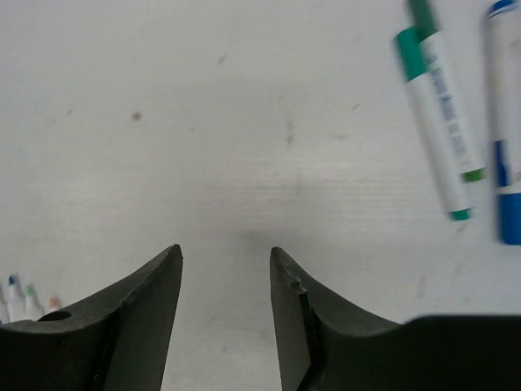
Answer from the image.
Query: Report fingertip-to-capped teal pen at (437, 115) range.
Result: 0.171 meters
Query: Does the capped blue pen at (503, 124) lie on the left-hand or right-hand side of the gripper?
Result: Right
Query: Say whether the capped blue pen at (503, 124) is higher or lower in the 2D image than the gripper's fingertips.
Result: Higher
